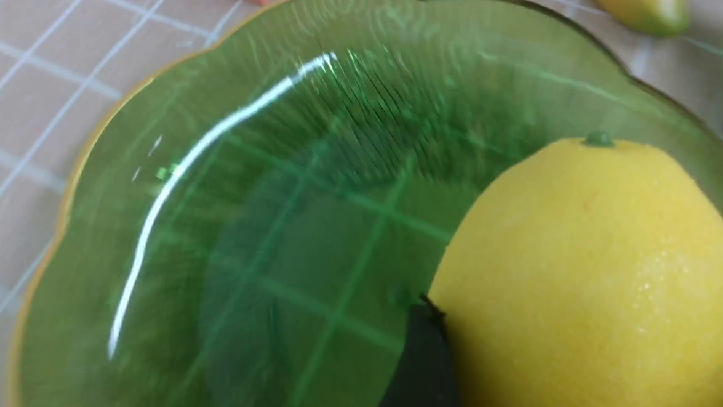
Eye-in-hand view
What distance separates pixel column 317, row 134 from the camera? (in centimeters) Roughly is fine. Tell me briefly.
25 centimeters, roughly.
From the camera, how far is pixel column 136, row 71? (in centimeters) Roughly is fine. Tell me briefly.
Maybe 28 centimeters.
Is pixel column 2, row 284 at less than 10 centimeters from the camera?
Nope.
